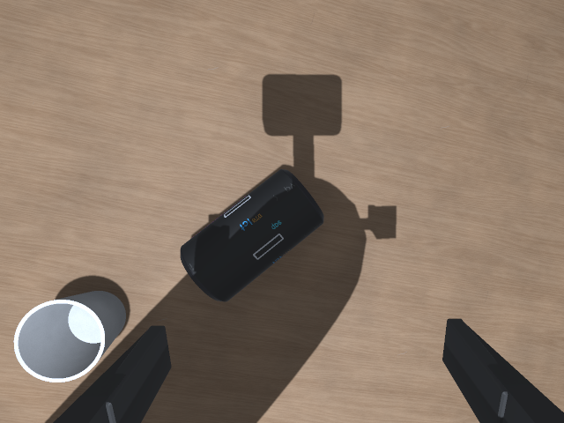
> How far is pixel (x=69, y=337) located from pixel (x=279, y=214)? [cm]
23.4 centimeters
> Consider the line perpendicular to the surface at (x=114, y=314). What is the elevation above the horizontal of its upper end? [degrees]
8 deg
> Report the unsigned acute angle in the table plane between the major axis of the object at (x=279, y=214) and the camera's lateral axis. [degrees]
39 deg
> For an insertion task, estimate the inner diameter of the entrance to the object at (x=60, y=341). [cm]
6.1 centimeters
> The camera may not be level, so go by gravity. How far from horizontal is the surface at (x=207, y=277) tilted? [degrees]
4 deg
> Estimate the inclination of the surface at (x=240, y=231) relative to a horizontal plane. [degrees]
19 deg
